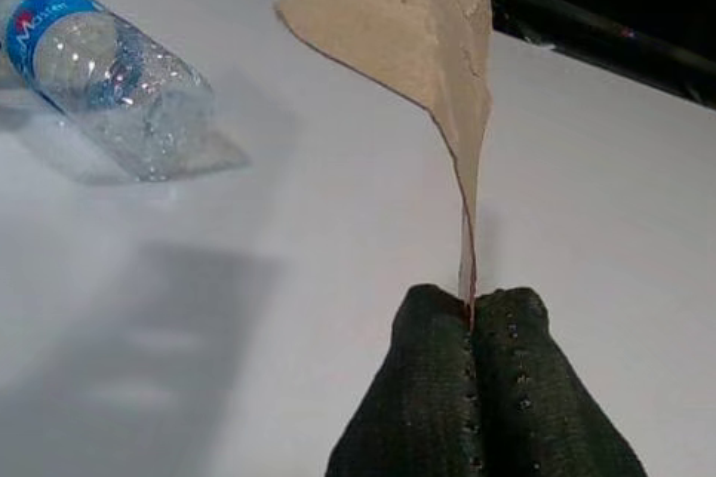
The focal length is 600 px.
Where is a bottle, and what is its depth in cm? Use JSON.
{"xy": [91, 58], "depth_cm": 26.1}
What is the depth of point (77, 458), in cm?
16.1
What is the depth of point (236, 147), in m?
0.309
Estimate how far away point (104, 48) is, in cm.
26.1
